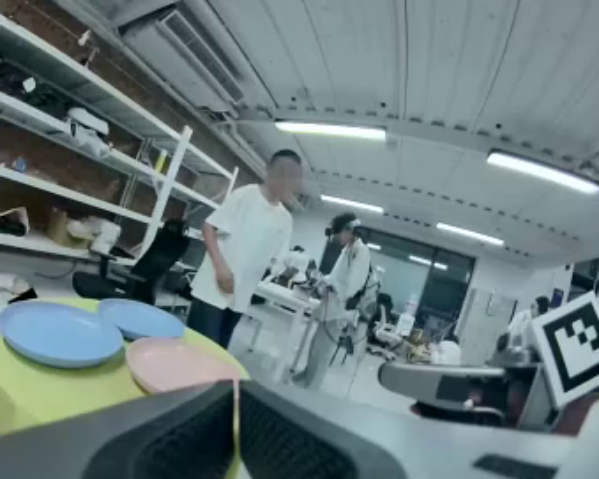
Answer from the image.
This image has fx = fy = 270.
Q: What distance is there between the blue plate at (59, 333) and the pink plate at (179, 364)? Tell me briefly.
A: About 0.27 meters, straight-line.
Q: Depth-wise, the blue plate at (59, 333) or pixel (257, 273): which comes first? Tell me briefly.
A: The blue plate at (59, 333) is closest.
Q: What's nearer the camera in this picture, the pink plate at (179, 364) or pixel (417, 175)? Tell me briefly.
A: The pink plate at (179, 364) is nearer.
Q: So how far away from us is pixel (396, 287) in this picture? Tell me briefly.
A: The camera is 5.89 meters from pixel (396, 287).
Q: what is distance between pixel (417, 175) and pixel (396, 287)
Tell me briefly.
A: Approximately 2.76 meters.
